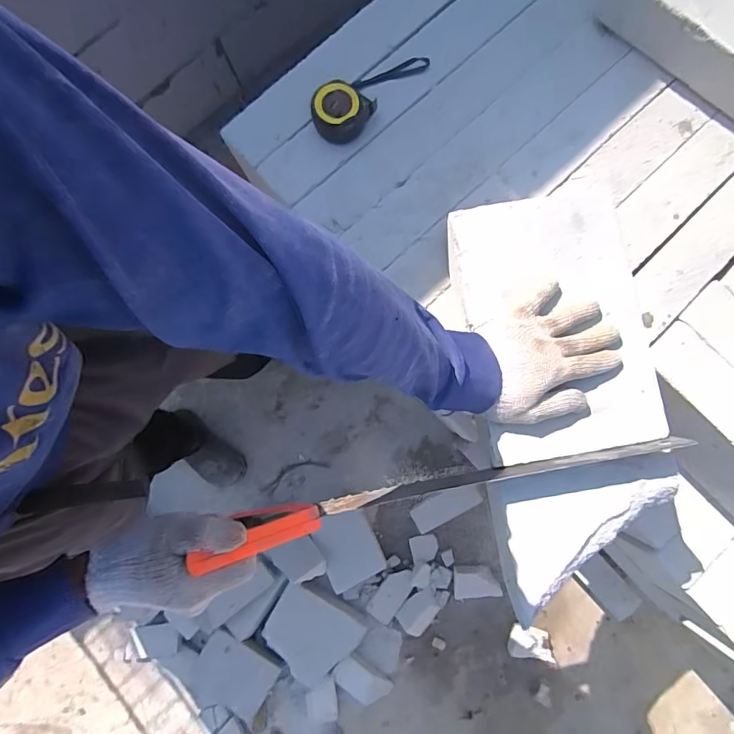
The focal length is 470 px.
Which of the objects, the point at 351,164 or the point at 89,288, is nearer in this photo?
the point at 89,288

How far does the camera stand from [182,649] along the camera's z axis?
1.26 m

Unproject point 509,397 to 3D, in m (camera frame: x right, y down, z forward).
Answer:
(0.148, 0.031, 0.469)

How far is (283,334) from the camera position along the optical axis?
0.928ft

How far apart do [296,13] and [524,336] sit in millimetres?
1301

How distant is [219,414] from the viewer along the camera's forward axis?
1351 mm

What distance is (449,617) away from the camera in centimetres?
127.2

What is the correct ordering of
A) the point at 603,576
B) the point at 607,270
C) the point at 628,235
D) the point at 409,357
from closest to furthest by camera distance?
the point at 409,357, the point at 607,270, the point at 628,235, the point at 603,576

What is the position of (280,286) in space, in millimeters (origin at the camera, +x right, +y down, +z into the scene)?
(-46, -45, 258)

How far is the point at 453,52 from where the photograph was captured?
63.1cm

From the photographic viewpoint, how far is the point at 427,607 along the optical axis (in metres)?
1.26

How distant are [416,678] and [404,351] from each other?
1228 millimetres

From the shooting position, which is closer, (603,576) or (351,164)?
(351,164)

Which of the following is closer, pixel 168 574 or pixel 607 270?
pixel 168 574

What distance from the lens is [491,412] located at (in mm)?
487

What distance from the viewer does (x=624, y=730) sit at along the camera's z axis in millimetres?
1186

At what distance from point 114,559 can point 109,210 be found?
0.34 m

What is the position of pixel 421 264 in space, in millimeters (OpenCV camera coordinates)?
(74, -136, 606)

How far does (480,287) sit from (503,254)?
0.05m

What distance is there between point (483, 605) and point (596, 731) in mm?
418

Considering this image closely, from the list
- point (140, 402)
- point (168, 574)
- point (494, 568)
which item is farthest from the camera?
point (494, 568)

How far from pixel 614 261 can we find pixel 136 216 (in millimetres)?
505

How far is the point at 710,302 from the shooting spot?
1.861 feet
